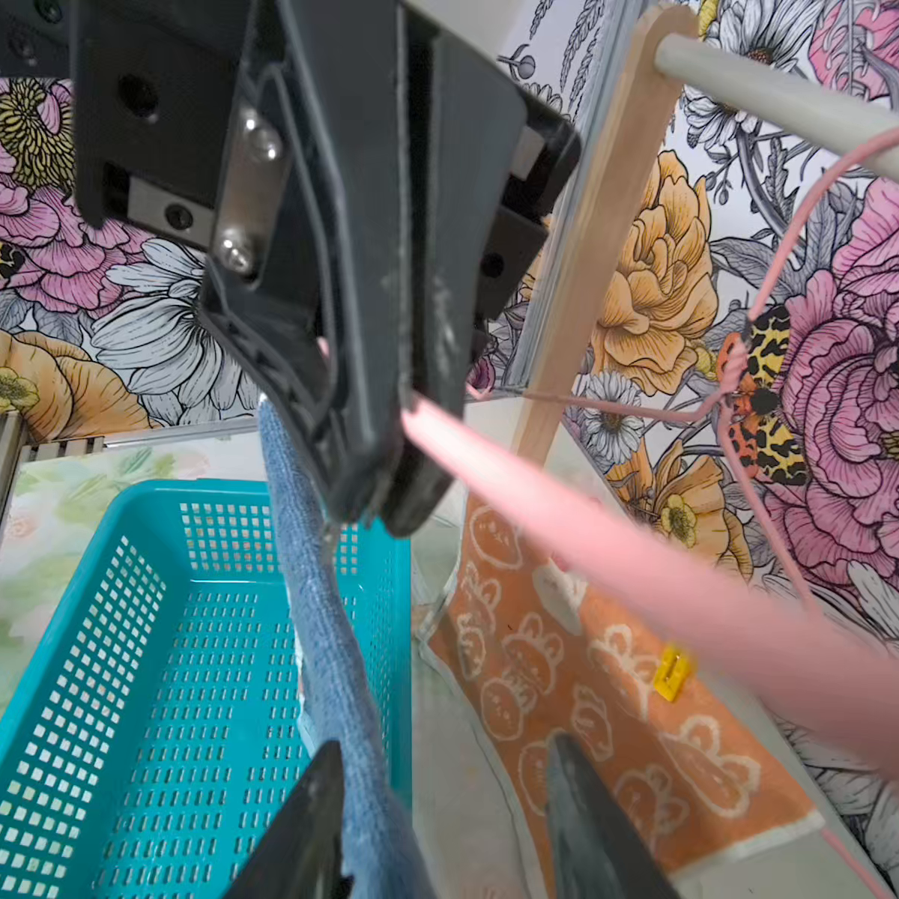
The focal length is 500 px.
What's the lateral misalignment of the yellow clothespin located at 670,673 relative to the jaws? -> 11.4 cm to the right
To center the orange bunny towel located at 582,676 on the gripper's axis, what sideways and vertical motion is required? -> 9.1 cm to the right and 18.5 cm down
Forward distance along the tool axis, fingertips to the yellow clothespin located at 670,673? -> 12.8 cm
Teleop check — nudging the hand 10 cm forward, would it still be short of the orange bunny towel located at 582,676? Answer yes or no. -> yes
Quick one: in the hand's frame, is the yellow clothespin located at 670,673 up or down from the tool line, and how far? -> 11.6 cm down
